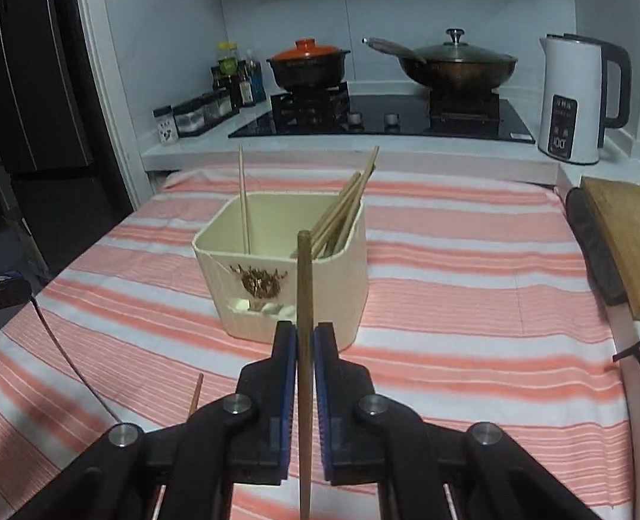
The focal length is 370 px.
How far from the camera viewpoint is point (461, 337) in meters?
0.375

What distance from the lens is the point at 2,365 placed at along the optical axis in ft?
1.225

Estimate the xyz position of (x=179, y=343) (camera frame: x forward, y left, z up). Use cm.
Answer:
(41.0, 16.6, -10.2)

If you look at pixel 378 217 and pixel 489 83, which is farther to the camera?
pixel 489 83

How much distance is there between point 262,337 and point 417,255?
0.786ft

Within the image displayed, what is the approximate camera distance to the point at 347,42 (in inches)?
44.55

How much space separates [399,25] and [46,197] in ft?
4.902

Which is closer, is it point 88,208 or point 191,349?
point 191,349

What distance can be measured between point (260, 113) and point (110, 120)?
0.493 meters

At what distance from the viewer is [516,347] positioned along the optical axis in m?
0.347

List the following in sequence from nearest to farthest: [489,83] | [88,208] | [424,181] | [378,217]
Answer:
[378,217] → [424,181] → [489,83] → [88,208]

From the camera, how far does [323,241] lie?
0.407m

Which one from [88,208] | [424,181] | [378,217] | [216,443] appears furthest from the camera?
[88,208]

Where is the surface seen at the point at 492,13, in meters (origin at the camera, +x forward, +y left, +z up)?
(0.903, -0.579, 0.787)

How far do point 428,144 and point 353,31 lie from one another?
0.687 meters

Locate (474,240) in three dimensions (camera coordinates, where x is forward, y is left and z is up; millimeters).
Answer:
(510, -229, 27)

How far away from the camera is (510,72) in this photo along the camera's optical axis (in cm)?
74.9

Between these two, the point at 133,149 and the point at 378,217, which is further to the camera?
the point at 133,149

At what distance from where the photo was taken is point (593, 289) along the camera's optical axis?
15.00 inches

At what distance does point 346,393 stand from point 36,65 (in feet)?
4.351

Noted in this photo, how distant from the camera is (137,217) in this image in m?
0.689

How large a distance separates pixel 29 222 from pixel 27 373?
4.828 ft

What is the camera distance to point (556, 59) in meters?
0.502
